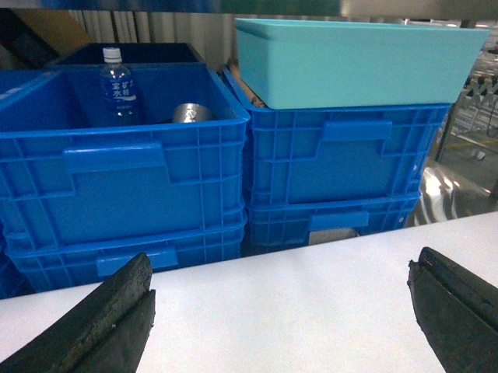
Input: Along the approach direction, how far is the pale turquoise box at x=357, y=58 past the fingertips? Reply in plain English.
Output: Estimated 36.2 centimeters.
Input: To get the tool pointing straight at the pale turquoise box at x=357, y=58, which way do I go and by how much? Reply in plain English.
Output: 12.4 centimeters right and 1.3 centimeters up should do it.
